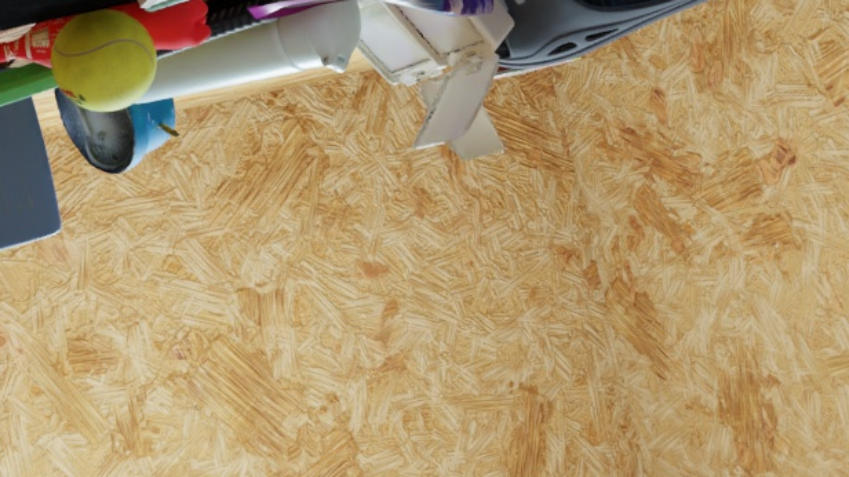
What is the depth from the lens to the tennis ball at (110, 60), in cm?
80.4
